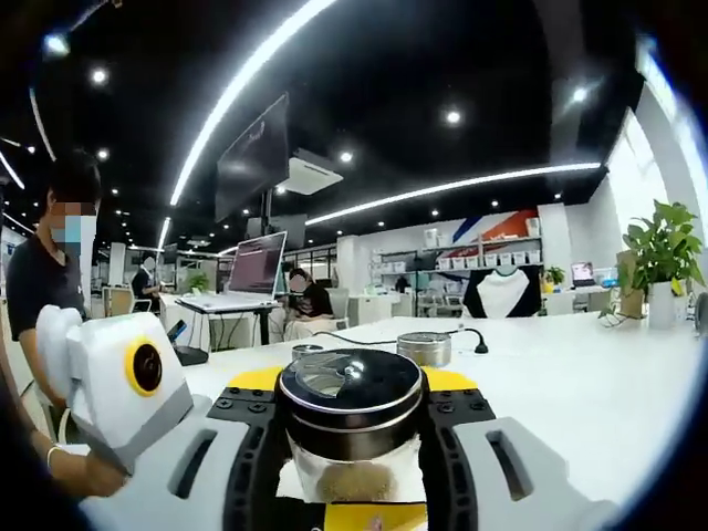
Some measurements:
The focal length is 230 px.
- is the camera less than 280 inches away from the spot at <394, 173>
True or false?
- true
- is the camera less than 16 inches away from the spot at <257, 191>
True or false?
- false
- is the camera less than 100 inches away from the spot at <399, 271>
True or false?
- false
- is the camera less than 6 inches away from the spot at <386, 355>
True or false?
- true
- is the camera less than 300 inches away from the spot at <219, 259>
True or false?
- true
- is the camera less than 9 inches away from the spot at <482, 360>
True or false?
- false
